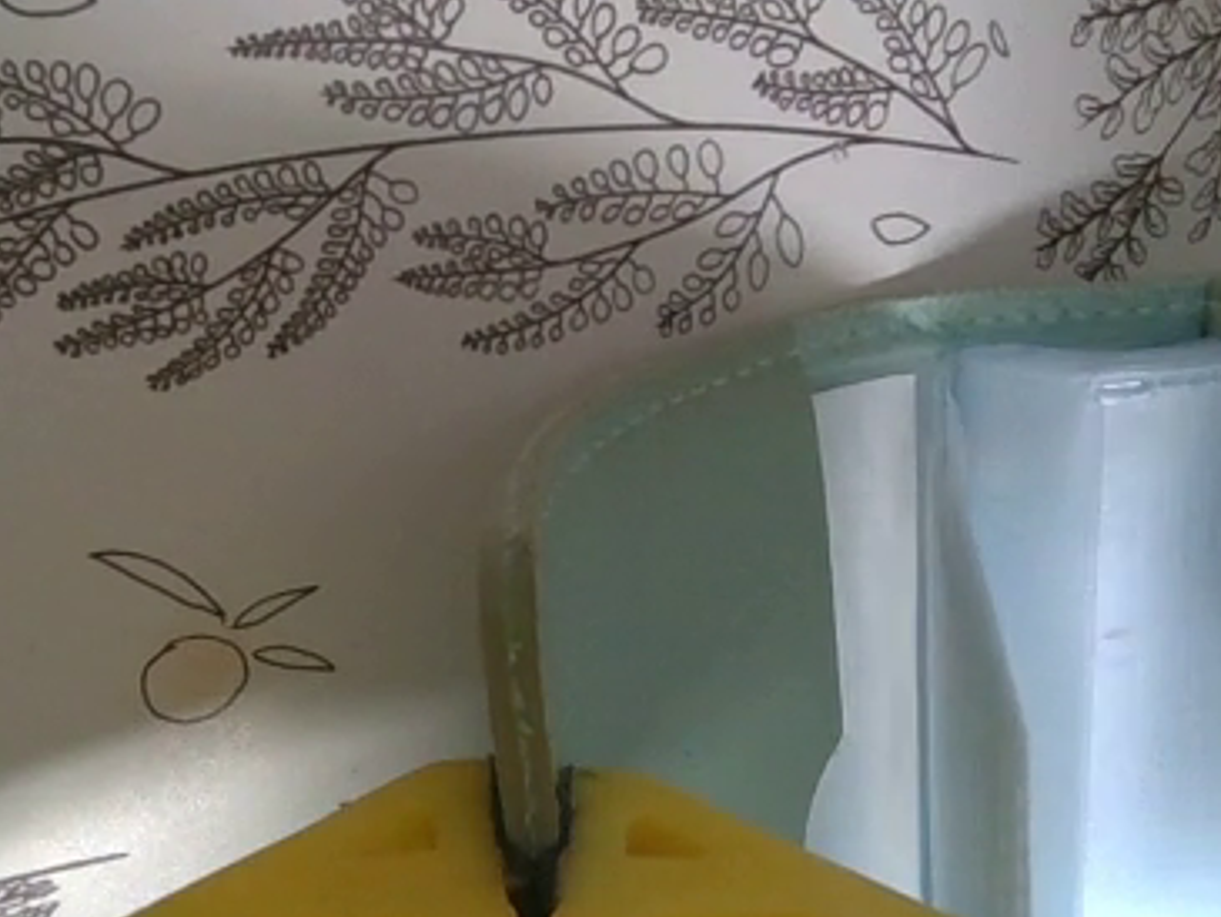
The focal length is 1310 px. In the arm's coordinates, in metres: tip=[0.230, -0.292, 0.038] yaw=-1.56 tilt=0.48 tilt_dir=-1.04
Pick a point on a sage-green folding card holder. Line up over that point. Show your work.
Sage-green folding card holder: at (1199, 540)
Spot straight below the gripper: (417, 697)
Offset right in the picture ≈ 0.076 m
Offset up in the picture ≈ 0.007 m
Picture right, in the arm's axes = (cos(yaw), sin(yaw)) = (cos(-1.56), sin(-1.56)) = (0.011, -1.000)
Picture up, in the arm's axes = (-sin(yaw), cos(yaw)) = (1.000, 0.011)
Move = offset right · picture right + offset up · picture up = 0.076 · (0.011, -1.000) + 0.007 · (1.000, 0.011) = (0.008, -0.076) m
New position = tip + move = (0.230, -0.292) + (0.008, -0.076) = (0.238, -0.368) m
Distance to move = √(0.008² + (-0.076)²) = 0.076 m
Already lined up (within 0.02 m)? 0.076 ≥ 0.02, so no
